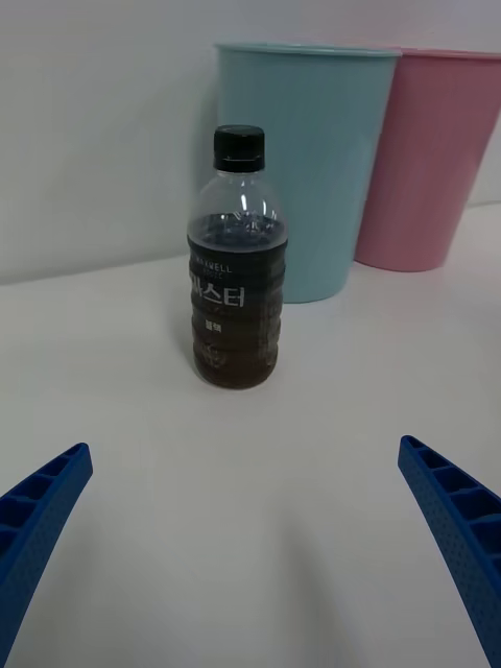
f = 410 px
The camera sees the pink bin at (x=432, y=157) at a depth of 43.3 cm.
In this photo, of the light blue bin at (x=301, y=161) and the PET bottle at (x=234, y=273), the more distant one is the light blue bin.
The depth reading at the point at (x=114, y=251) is 49.1 cm.
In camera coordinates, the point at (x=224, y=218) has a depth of 25.3 cm.
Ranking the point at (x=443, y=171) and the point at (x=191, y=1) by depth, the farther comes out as the point at (x=443, y=171).
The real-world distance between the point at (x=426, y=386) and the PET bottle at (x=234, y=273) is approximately 18.9 cm.
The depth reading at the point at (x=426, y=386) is 33.4 cm.
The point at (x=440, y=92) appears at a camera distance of 39.6 cm.
